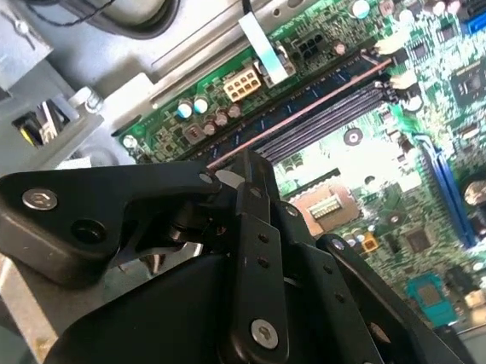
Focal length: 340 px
From where the picture was taken, the spot at pixel (x=247, y=164) is about fourteen centimetres away.
The estimated depth of the spot at pixel (x=67, y=348) from the camera is five centimetres.
The range from the camera to the spot at pixel (x=122, y=60) is twenty centimetres.
Taking depth into account, the spot at pixel (x=67, y=348) and the spot at pixel (x=360, y=12) are eighteen centimetres apart.
